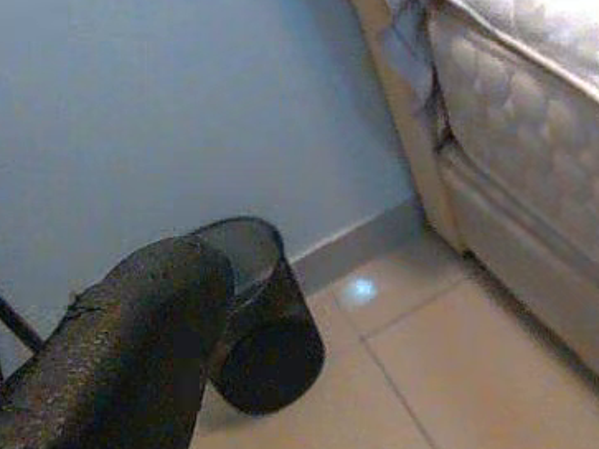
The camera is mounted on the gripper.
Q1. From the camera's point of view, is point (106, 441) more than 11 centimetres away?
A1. no

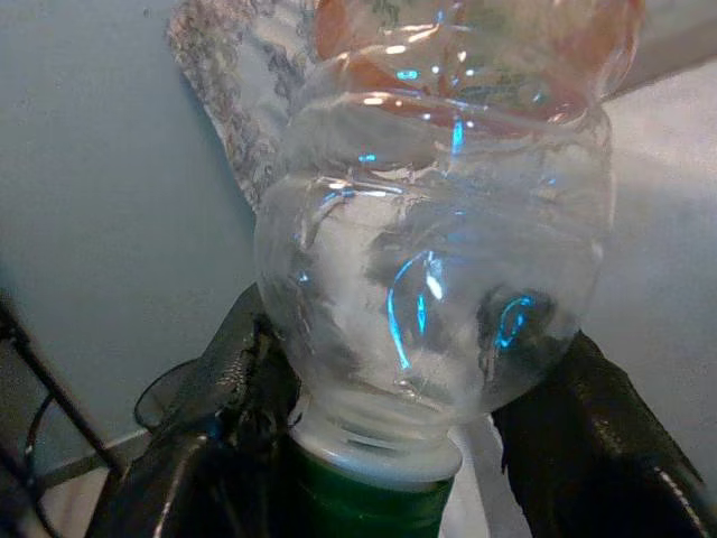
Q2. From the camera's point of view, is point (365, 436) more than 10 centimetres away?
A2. no

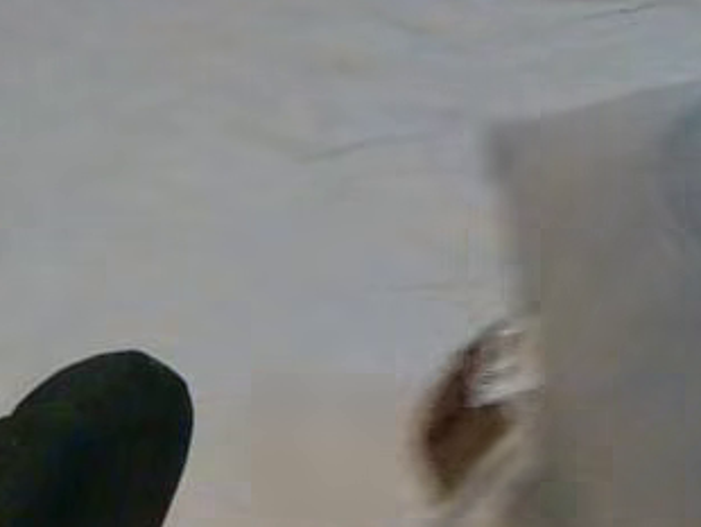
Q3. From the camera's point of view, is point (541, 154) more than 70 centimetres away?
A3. no

